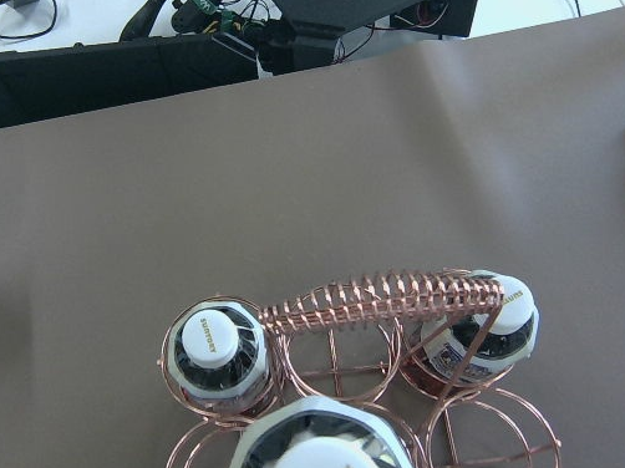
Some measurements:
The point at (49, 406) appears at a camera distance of 506 millimeters.
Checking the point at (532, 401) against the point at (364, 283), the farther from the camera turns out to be the point at (532, 401).
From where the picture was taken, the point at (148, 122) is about 631 millimeters away.
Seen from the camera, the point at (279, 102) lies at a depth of 643 millimeters.
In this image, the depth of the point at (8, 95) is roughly 669 millimeters.
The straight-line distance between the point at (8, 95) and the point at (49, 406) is 381 millimeters.
